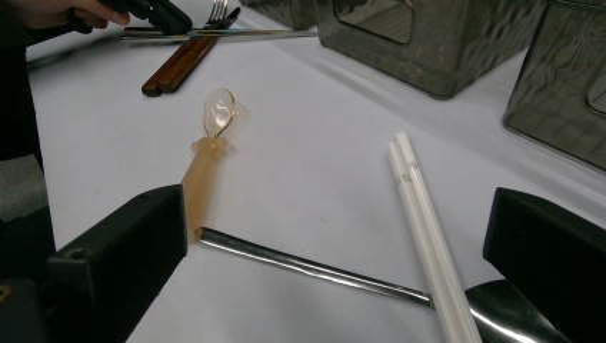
Comparing the white chopsticks seen at (425, 220) and the amber spoon seen at (207, 153), the smaller distance from the camera belongs to the white chopsticks.
Comparing the steel spoon seen at (315, 269) and point (282, 15), the smaller distance from the camera belongs to the steel spoon seen at (315, 269).
Comparing point (463, 85) and point (206, 29), the smaller distance from the camera belongs to point (463, 85).
Comparing point (280, 126) and point (388, 279), the smaller distance from the camera belongs to point (388, 279).
The 3D distance between the steel spoon seen at (315, 269) and the amber spoon seen at (207, 153) comes to 0.109 meters.
The depth of point (229, 312) is 0.145 meters.
The estimated depth of point (353, 226) from the camera is 0.165 meters.
The 3D distance between point (353, 226) and the white chopsticks seen at (425, 220) comes to 0.036 meters.
